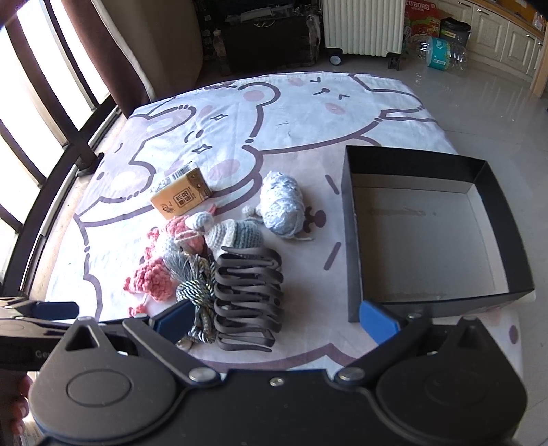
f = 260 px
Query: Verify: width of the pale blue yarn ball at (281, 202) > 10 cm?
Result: no
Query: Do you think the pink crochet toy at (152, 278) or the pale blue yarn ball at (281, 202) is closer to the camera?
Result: pink crochet toy
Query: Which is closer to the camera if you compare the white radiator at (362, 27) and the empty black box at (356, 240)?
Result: empty black box
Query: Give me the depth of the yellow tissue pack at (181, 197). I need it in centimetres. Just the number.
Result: 30.5
